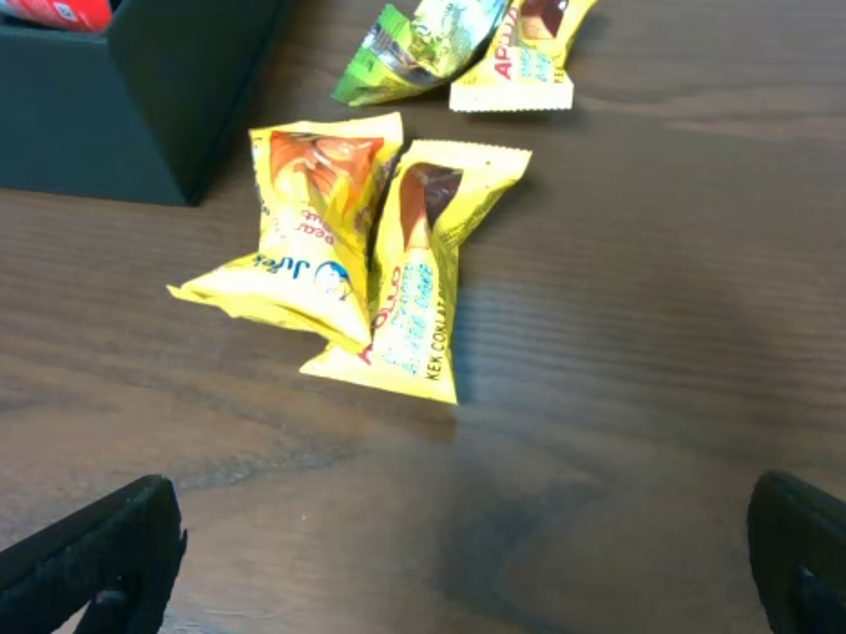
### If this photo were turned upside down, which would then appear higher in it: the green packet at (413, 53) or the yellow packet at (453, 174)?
The yellow packet

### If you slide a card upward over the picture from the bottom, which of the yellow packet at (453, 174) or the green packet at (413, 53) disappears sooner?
The yellow packet

